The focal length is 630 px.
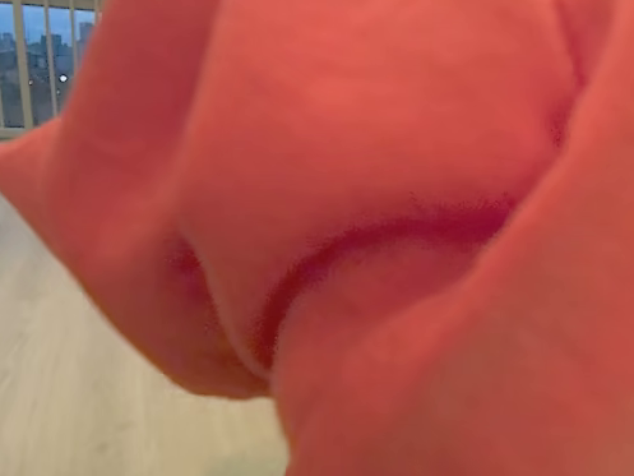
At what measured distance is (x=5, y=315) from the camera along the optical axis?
1.793 metres

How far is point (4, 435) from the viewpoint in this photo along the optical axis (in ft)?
4.067

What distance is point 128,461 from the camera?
1160 mm

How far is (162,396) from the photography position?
137.9 centimetres

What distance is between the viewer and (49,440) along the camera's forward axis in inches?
48.07

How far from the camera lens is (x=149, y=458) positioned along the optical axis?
45.91 inches

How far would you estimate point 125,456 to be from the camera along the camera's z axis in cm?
117.6

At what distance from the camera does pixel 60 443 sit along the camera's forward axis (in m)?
1.212
